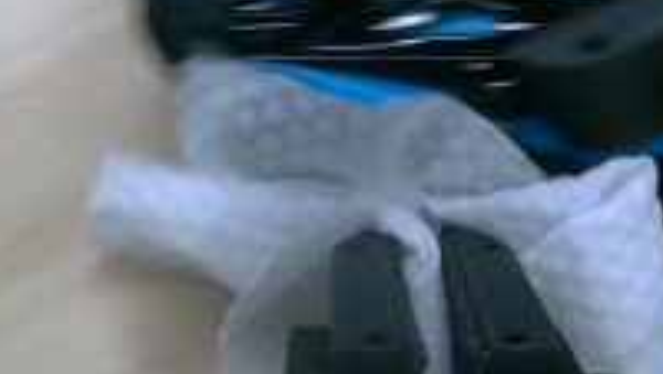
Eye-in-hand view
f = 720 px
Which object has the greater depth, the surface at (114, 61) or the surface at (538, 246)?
surface at (114, 61)
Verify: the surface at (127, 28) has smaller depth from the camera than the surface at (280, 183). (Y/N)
N.
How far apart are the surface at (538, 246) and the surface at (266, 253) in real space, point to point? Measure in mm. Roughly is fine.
36
